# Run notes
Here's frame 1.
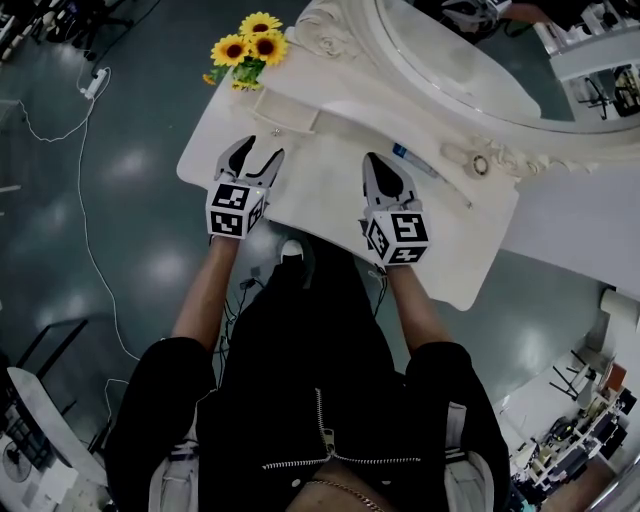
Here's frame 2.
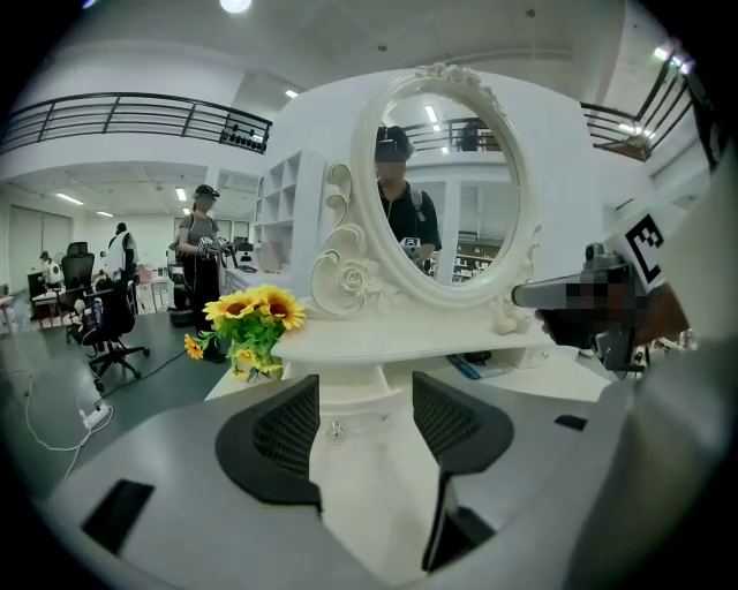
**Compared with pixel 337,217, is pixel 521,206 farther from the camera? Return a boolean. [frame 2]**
true

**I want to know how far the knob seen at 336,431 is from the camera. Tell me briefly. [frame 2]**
The range from the camera to the knob seen at 336,431 is 198 millimetres.

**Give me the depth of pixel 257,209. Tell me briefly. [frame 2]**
The range from the camera to pixel 257,209 is 1752 millimetres.

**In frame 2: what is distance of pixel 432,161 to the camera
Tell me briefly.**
The depth of pixel 432,161 is 2586 millimetres.

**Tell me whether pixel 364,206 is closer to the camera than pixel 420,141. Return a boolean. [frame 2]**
true

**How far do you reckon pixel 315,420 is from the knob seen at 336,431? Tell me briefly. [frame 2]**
The distance separating pixel 315,420 and the knob seen at 336,431 is roughly 165 millimetres.

